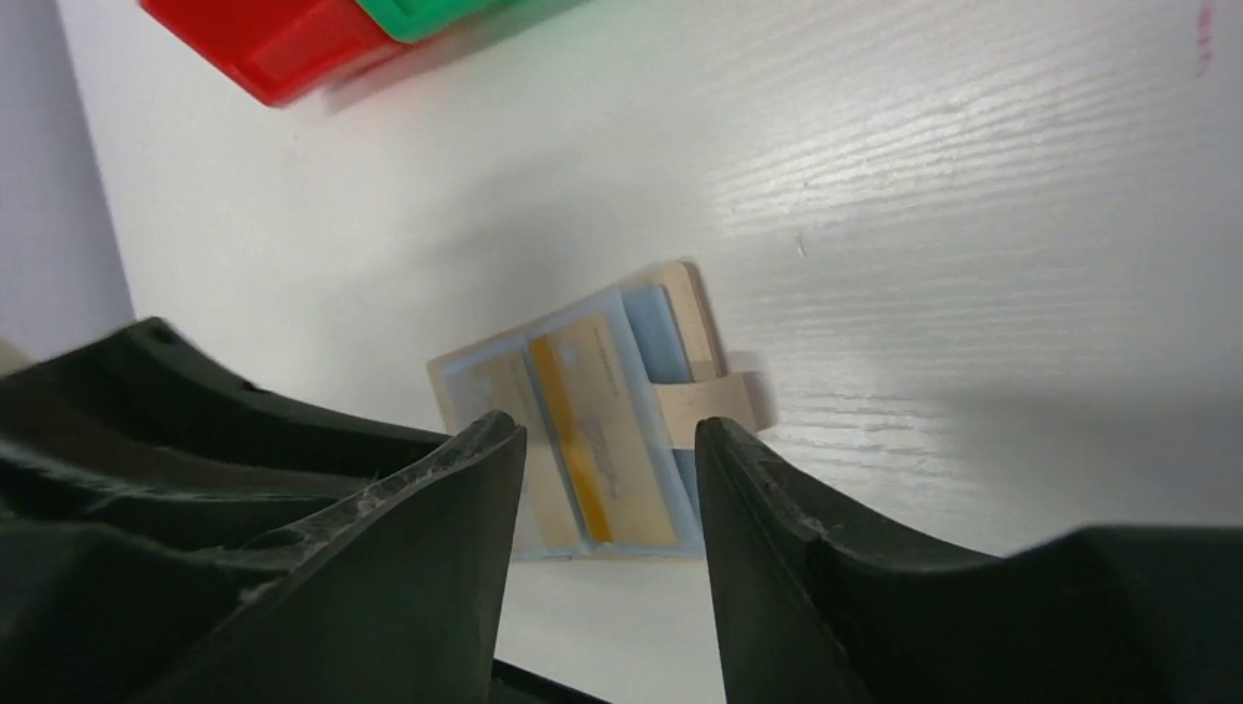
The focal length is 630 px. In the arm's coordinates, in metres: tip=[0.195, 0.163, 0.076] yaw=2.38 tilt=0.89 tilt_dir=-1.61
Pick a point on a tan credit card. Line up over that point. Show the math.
Tan credit card: pixel (485, 387)
Going straight down, the gripper lands at: (752, 363)
Gap right in the picture ≈ -0.132 m
Gap up in the picture ≈ -0.035 m
Picture right, in the arm's axes = (cos(yaw), sin(yaw)) = (cos(2.38), sin(2.38)) = (-0.724, 0.690)
Picture up, in the arm's axes = (-sin(yaw), cos(yaw)) = (-0.690, -0.724)
Move = gap right · picture right + gap up · picture up = -0.132 · (-0.724, 0.690) + (-0.035) · (-0.690, -0.724) = (0.120, -0.066) m
New position = tip + move = (0.195, 0.163) + (0.120, -0.066) = (0.315, 0.097) m
Length of the move = √(0.120² + (-0.066)²) = 0.137 m
Already lined up (within 0.02 m)? 0.137 ≥ 0.02, so no
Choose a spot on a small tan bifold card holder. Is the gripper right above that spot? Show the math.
Small tan bifold card holder: pixel (606, 374)
Going straight down, the gripper lands at: (752, 363)
Gap right in the picture ≈ -0.060 m
Gap up in the picture ≈ -0.015 m
Picture right, in the arm's axes = (cos(yaw), sin(yaw)) = (cos(2.38), sin(2.38)) = (-0.724, 0.690)
Picture up, in the arm's axes = (-sin(yaw), cos(yaw)) = (-0.690, -0.724)
Move = gap right · picture right + gap up · picture up = -0.060 · (-0.724, 0.690) + (-0.015) · (-0.690, -0.724) = (0.054, -0.031) m
New position = tip + move = (0.195, 0.163) + (0.054, -0.031) = (0.249, 0.132) m
Length of the move = √(0.054² + (-0.031)²) = 0.062 m
Lined up (within 0.02 m)? 0.062 ≥ 0.02, so no
